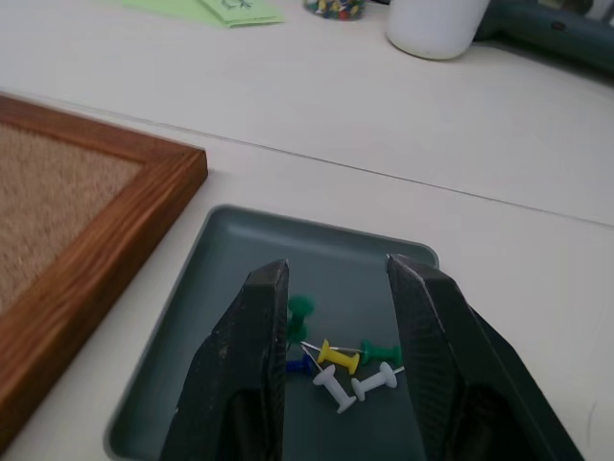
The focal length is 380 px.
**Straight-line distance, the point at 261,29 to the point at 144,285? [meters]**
0.258m

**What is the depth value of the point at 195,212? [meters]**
0.168m

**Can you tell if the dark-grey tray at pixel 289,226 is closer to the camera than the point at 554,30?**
yes

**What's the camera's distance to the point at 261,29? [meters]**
0.314m

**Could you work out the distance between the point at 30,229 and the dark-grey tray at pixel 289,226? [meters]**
0.096m

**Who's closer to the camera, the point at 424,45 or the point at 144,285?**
the point at 144,285

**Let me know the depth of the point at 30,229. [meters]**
0.134m

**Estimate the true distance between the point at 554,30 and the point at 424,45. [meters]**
0.120m

